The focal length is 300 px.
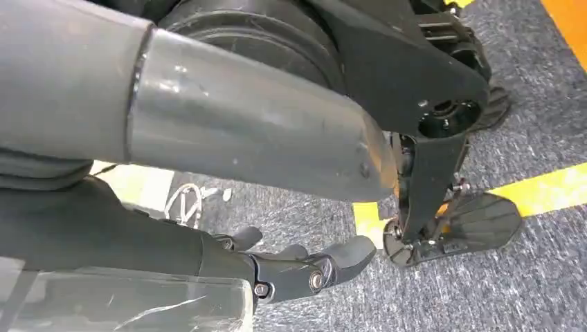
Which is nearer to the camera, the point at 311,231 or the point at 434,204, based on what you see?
the point at 434,204

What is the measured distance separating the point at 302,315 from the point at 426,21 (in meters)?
0.727

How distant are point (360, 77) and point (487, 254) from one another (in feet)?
1.634

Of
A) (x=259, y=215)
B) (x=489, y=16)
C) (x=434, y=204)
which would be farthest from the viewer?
(x=259, y=215)

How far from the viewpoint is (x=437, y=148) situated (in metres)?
0.292

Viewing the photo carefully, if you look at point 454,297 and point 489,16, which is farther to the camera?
point 489,16

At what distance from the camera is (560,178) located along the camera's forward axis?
0.502 metres

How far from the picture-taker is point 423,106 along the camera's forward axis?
235 millimetres

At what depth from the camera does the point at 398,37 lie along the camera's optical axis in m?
0.181

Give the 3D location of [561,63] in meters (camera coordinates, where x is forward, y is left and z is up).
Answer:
(0.571, -0.515, 0.202)

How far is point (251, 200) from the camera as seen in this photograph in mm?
1097

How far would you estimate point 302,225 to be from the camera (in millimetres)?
886

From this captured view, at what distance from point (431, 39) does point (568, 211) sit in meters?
0.459

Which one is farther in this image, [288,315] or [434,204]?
[288,315]

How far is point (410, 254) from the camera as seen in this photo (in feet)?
2.009

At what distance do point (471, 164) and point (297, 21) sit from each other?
23.34 inches

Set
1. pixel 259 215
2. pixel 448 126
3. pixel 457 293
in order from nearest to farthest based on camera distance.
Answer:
1. pixel 448 126
2. pixel 457 293
3. pixel 259 215

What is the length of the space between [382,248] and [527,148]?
345 mm

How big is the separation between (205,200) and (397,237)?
909 millimetres

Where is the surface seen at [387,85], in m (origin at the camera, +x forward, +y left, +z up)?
(0.212, -0.066, 0.059)

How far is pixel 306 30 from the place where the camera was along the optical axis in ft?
0.462

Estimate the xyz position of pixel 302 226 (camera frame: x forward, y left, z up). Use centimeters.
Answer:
(88.5, -2.4, -17.2)

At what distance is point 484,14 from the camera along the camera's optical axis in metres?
0.722
